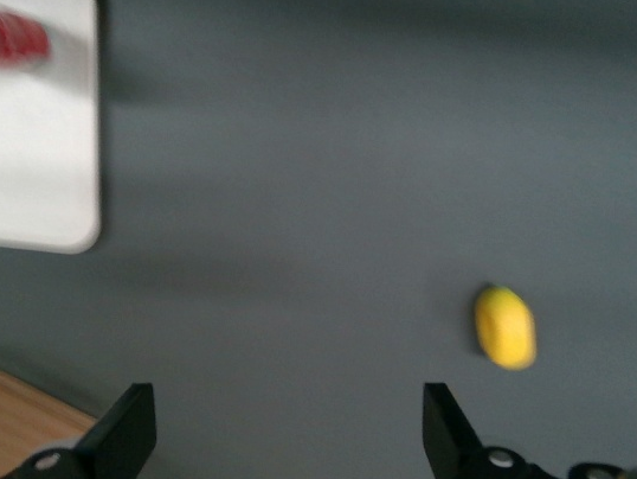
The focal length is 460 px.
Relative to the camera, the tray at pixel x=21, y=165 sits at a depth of 43.7 cm.
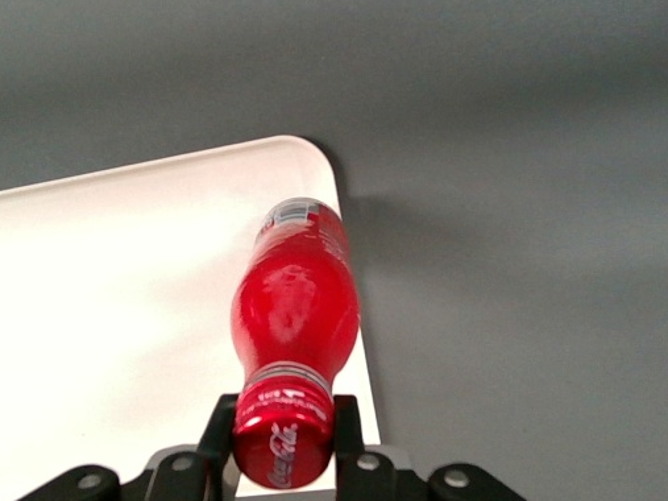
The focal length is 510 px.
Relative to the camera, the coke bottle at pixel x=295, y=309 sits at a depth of 16.5 cm.
